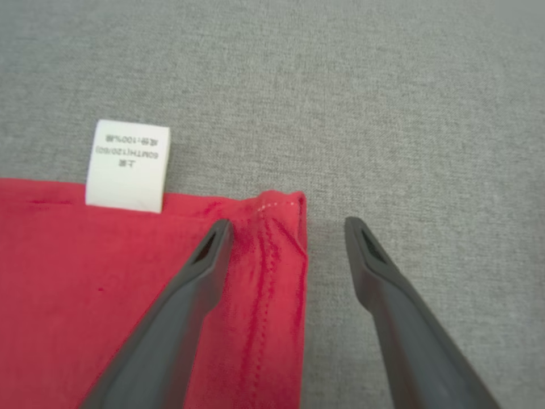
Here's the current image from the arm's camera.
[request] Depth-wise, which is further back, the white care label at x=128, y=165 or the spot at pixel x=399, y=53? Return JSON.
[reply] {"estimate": "spot at pixel x=399, y=53"}
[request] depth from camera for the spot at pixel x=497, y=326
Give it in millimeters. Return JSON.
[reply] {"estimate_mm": 108}
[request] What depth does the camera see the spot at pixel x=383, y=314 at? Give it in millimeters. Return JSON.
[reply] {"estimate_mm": 72}
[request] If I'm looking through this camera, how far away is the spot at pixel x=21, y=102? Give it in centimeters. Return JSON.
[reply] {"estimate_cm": 12}
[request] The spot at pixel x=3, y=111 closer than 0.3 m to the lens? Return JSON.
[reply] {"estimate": true}
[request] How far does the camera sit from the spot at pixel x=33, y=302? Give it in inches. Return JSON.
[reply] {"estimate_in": 4}
